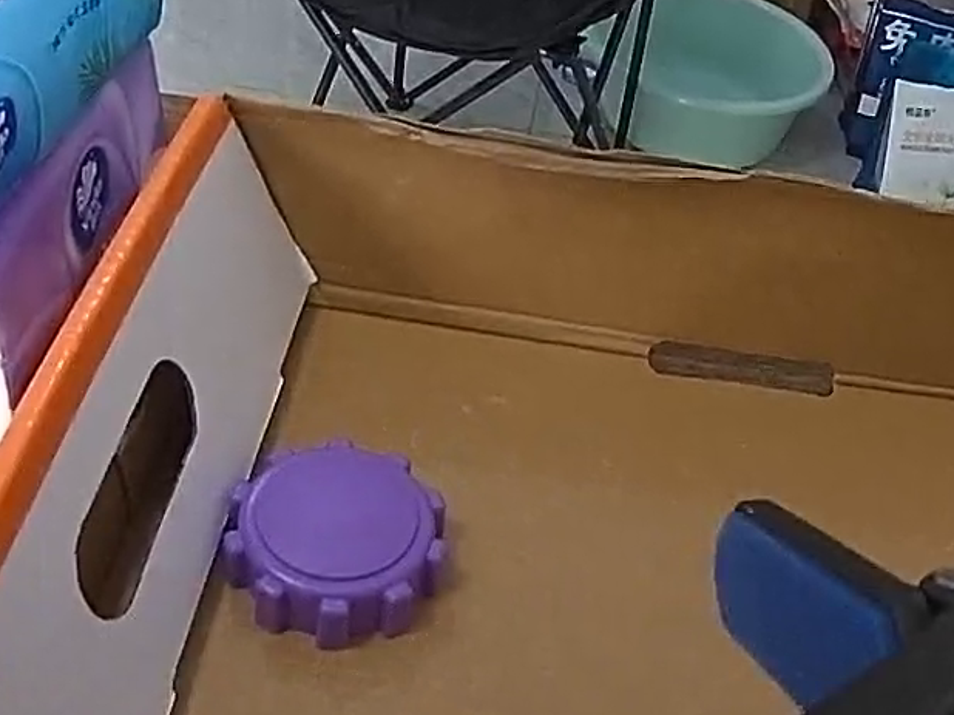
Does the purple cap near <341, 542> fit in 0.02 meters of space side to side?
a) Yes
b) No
b

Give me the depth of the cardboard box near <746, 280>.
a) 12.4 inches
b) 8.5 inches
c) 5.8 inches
a

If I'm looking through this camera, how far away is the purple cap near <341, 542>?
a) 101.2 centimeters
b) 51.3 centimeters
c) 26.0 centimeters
c

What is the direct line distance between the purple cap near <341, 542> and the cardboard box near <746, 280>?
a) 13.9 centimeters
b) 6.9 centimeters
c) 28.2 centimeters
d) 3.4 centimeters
a

